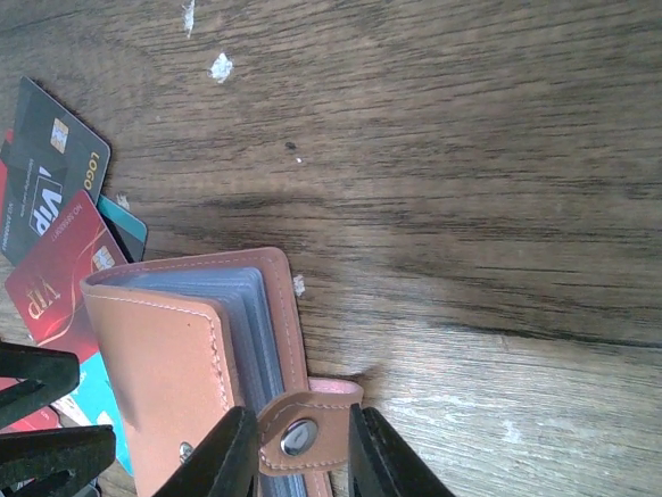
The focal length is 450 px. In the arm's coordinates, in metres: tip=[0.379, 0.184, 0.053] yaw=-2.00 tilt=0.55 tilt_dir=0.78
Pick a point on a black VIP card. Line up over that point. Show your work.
Black VIP card: pixel (59, 158)
Going straight down, the gripper lands at: (369, 364)
Offset right in the picture ≈ -0.128 m
Offset up in the picture ≈ 0.058 m
Picture right, in the arm's axes = (cos(yaw), sin(yaw)) = (cos(-2.00), sin(-2.00)) = (-0.416, -0.909)
Picture up, in the arm's axes = (-sin(yaw), cos(yaw)) = (0.909, -0.416)
Move = offset right × picture right + offset up × picture up = -0.128 × (-0.416, -0.909) + 0.058 × (0.909, -0.416) = (0.106, 0.092) m
Target = tip + move = (0.379, 0.184) + (0.106, 0.092) = (0.485, 0.276) m
Distance to move = √(0.106² + 0.092²) = 0.140 m
Lined up before the move (within 0.02 m)? 0.140 ≥ 0.02, so no
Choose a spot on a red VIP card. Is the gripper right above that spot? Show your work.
Red VIP card: pixel (76, 247)
Going straight down, the gripper lands at: (369, 364)
Offset right in the picture ≈ -0.124 m
Offset up in the picture ≈ 0.023 m
Picture right, in the arm's axes = (cos(yaw), sin(yaw)) = (cos(-2.00), sin(-2.00)) = (-0.416, -0.909)
Picture up, in the arm's axes = (-sin(yaw), cos(yaw)) = (0.909, -0.416)
Move = offset right × picture right + offset up × picture up = -0.124 × (-0.416, -0.909) + 0.023 × (0.909, -0.416) = (0.072, 0.103) m
Target = tip + move = (0.379, 0.184) + (0.072, 0.103) = (0.451, 0.287) m
Distance to move = √(0.072² + 0.103²) = 0.126 m
Lined up (within 0.02 m)? 0.126 ≥ 0.02, so no
